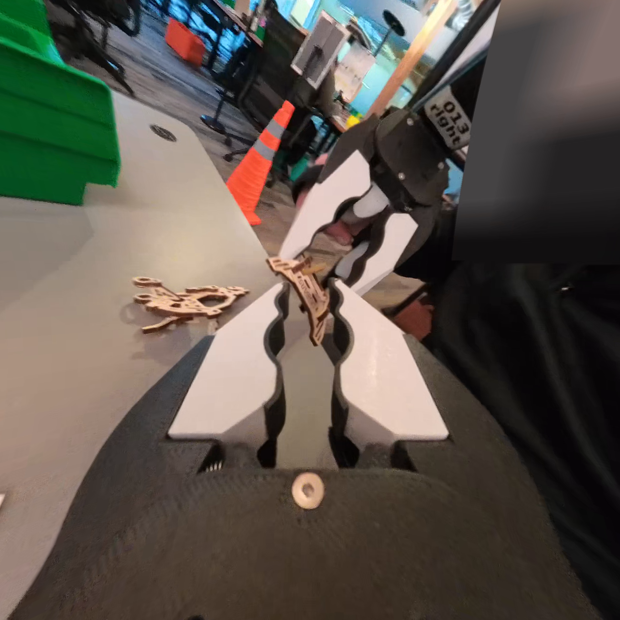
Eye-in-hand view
How far is the spot at (452, 118) to the spot at (48, 153) (inches)? Roughly is fine. Return JSON. Answer: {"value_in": 11}
Judging from the image, how far is the spot at (61, 156) from the spot at (27, 525) (inches)? Roughly is fine. Return JSON. Answer: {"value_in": 9}
I want to know how far the spot at (304, 373) is from the camera. Report lengths in inches. Roughly is fine. Return JSON. Answer: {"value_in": 10}
Estimate the true distance between the spot at (423, 271) and the spot at (360, 207). Report lengths in inches. Roughly is fine. Return JSON. Answer: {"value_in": 7}
